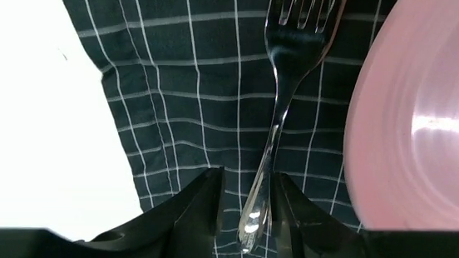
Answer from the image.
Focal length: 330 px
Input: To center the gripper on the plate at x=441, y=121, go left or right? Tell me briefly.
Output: For the plate at x=441, y=121, it's right.
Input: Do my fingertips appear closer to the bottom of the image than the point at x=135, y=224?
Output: No.
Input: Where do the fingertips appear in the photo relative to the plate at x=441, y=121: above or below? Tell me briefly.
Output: The fingertips appear below the plate at x=441, y=121 in the photo.
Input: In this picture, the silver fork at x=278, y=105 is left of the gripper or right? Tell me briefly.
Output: I'm going with right.
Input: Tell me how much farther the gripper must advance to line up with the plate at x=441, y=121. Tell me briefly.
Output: Estimated 0.7 cm.
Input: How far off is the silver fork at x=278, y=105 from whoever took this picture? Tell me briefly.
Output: The camera is 13.8 cm from the silver fork at x=278, y=105.
